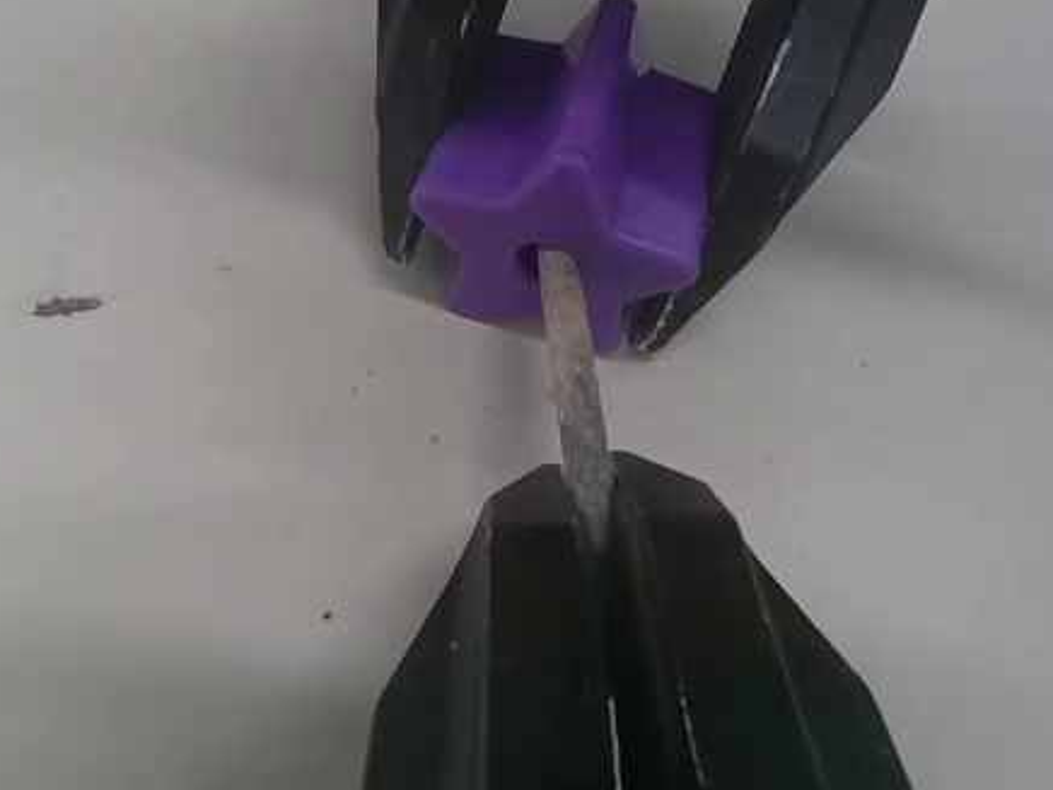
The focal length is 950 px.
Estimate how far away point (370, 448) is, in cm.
11.1
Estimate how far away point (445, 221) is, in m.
0.108
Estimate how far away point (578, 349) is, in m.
0.101
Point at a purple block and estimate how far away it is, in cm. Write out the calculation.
Position in the image: (576, 150)
Edges: (447, 130), (706, 197)
Span in pixels = sqrt((706 - 447)**2 + (197 - 130)**2) = 268 px
True span ~ 3.1 cm
Distance = focal length * true span / span in pixels = 950 * 3.1 / 268 = 11.0 cm
